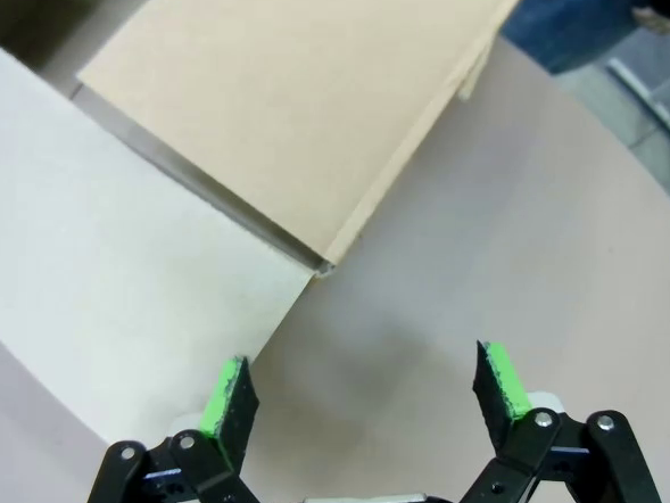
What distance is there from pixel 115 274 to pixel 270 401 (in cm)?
13.3

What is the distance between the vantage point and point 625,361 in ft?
0.866

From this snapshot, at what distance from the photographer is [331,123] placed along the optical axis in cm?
16.1

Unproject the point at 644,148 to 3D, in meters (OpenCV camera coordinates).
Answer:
(1.448, -0.501, 1.515)

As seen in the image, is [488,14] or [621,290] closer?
[488,14]

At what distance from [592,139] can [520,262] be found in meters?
0.138

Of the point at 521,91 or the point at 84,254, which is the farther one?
the point at 521,91

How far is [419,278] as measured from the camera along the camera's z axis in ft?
0.856

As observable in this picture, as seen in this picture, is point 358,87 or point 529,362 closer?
point 358,87

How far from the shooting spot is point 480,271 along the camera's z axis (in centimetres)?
26.5

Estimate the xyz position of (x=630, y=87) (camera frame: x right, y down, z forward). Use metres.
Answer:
(1.459, -0.837, 1.564)

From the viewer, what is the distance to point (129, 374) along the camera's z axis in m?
0.145

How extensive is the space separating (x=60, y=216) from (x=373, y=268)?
0.594 ft

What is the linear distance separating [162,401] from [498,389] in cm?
12.1

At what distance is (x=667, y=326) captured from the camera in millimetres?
273

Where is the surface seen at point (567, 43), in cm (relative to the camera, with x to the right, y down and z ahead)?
(56.8, -52.1, 81.9)

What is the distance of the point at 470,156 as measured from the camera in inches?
10.94

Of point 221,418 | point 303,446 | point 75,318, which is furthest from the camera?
point 303,446

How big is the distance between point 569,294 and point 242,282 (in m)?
0.239

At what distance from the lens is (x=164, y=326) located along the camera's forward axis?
0.146m

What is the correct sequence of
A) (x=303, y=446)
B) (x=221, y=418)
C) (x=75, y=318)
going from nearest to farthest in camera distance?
(x=221, y=418)
(x=75, y=318)
(x=303, y=446)

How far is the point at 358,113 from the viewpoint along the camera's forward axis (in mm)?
162

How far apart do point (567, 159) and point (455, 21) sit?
17.1 centimetres
